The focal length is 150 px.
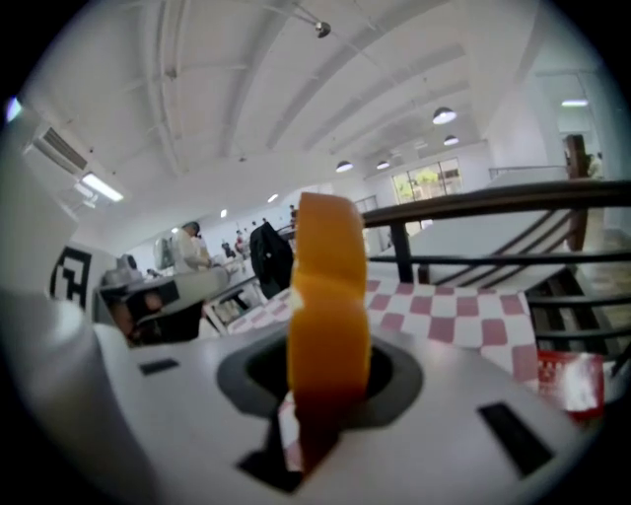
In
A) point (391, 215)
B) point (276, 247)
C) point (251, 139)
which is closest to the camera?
point (391, 215)

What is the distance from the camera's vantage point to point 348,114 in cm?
327.1

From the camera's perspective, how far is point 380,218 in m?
0.566

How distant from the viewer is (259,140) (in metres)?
3.614

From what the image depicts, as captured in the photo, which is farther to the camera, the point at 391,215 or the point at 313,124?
the point at 313,124

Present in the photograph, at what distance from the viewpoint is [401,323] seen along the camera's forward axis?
0.357 metres

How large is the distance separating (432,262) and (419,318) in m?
0.253

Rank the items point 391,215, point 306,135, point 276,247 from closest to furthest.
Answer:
point 391,215 → point 276,247 → point 306,135

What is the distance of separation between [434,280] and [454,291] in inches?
72.24

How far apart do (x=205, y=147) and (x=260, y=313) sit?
4.265m

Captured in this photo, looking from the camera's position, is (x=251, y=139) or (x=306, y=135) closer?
(x=251, y=139)

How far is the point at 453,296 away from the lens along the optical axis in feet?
1.136

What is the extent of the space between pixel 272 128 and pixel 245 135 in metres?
0.785

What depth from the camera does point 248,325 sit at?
58.5cm

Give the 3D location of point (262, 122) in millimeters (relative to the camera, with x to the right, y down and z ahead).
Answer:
(-1394, -3158, 2912)

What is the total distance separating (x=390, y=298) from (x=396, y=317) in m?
0.091

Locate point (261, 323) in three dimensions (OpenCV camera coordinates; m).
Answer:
(-0.246, 0.320, 0.582)

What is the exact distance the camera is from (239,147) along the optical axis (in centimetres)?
337.5

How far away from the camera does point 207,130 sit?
221.3cm

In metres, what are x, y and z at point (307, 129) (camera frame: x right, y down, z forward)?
(-0.354, -3.669, 3.826)

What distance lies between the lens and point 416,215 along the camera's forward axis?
45.1 centimetres

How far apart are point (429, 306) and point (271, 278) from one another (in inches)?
35.57
